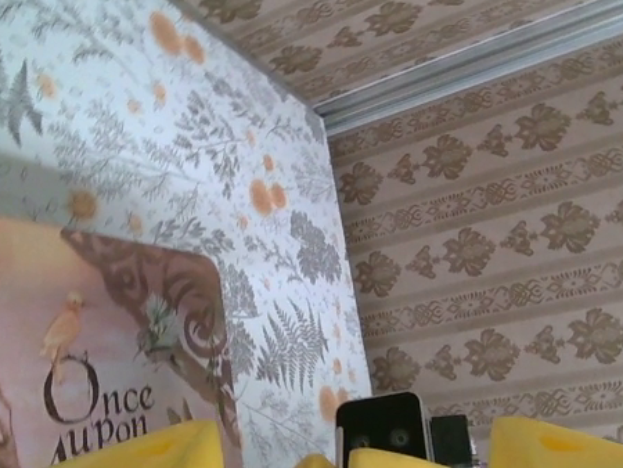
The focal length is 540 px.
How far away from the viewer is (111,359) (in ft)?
0.806

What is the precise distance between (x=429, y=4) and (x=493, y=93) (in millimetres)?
175

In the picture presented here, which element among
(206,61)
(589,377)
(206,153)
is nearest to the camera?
(206,153)

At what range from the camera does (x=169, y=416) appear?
26.6 centimetres

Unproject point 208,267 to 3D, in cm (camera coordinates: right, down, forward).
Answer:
(-6.1, 2.0, 32.5)

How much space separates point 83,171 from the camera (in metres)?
0.374

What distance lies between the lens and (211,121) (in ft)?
1.743

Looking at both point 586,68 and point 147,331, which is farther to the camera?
point 586,68

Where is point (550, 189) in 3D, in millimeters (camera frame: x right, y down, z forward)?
(316, -60, 693)

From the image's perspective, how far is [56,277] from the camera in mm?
231

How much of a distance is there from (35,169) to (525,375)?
596mm

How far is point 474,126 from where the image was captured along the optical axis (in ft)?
2.477

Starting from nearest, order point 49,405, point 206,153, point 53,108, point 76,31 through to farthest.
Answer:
point 49,405
point 53,108
point 76,31
point 206,153

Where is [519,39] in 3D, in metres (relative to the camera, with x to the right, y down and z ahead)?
(0.283, -0.264, 0.717)

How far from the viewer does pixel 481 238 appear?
725 millimetres

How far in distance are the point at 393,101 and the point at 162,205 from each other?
0.471 meters

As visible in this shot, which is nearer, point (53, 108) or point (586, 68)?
point (53, 108)

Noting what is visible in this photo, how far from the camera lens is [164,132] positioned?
0.462m

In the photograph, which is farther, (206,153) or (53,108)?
(206,153)

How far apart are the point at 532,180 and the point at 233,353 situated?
468 mm

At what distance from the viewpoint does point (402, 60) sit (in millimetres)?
752

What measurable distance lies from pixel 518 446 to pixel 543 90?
29.01 inches

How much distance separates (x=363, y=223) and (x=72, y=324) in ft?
1.993
